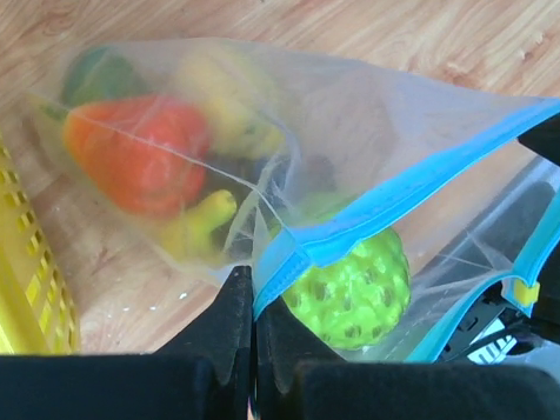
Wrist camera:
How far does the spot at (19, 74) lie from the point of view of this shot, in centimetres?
33.2 cm
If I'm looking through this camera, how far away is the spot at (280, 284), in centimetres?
12.0 cm
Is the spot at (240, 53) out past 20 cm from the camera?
Yes
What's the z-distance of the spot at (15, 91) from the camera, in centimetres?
33.2 cm
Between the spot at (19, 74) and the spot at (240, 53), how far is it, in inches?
6.7 in
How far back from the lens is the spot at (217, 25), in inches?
14.7 in
